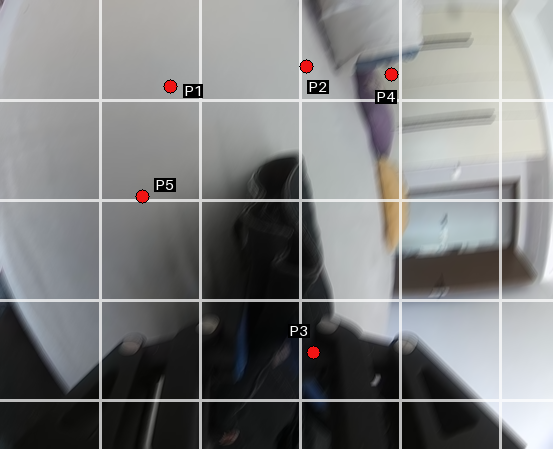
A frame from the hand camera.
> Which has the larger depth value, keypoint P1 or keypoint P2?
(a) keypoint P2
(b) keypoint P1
(a) keypoint P2
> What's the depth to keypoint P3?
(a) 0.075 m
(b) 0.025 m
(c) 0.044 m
(a) 0.075 m
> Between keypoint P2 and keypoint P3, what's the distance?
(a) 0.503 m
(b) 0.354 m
(a) 0.503 m
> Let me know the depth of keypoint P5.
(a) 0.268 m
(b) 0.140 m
(b) 0.140 m
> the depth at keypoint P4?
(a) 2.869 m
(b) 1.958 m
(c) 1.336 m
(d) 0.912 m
(b) 1.958 m
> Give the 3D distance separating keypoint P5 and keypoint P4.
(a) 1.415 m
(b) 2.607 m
(b) 2.607 m
